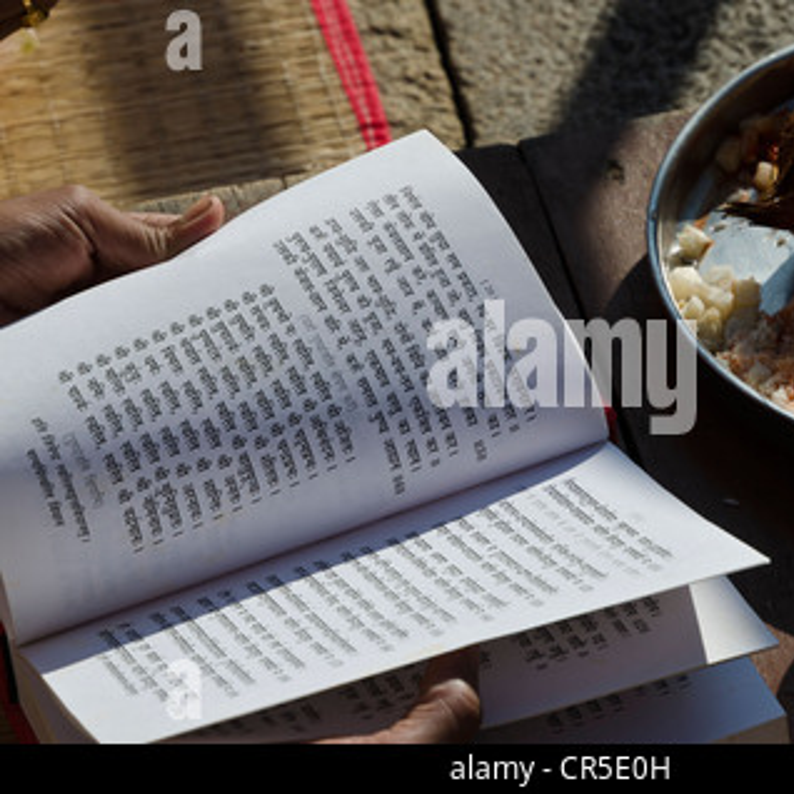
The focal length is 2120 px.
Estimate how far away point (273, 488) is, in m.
0.66
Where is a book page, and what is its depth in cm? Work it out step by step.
Location: (393, 597)
Edges: (53, 687), (707, 523)
Size in the image = √((707 - 53)² + (687 - 523)²) = 674 px
True size ≈ 20.3 cm
Distance = focal length · true size / size in the image = 2120 · 20.3 / 674 = 63.9 cm
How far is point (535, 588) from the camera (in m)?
0.63
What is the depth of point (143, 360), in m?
0.67
